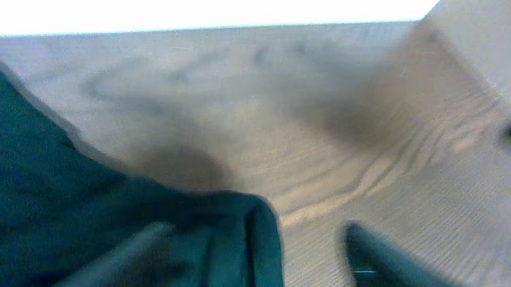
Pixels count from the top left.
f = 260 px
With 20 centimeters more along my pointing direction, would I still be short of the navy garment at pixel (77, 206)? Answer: no
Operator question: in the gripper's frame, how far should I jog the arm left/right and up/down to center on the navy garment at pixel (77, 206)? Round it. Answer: left by 17 centimeters; down by 9 centimeters
